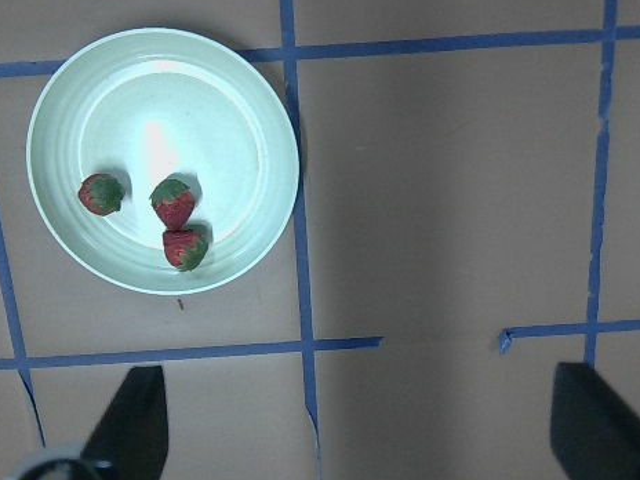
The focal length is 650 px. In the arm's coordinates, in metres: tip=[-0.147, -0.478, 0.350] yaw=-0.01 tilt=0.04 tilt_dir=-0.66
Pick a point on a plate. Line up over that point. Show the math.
Plate: pixel (152, 104)
Going straight down, the gripper lands at: (321, 171)
Offset right in the image ≈ -0.125 m
Offset up in the image ≈ 0.054 m
Image right, in the arm's axes = (cos(yaw), sin(yaw)) = (cos(-0.01), sin(-0.01)) = (1.000, -0.010)
Image up, in the arm's axes = (-sin(yaw), cos(yaw)) = (0.010, 1.000)
Move = offset right × image right + offset up × image up = -0.125 × (1.000, -0.010) + 0.054 × (0.010, 1.000) = (-0.124, 0.055) m
Target = tip + move = (-0.147, -0.478) + (-0.124, 0.055) = (-0.271, -0.423) m
Length of the move = √((-0.124)² + 0.055²) = 0.136 m
Lined up before moving (within 0.02 m)? 0.136 ≥ 0.02, so no
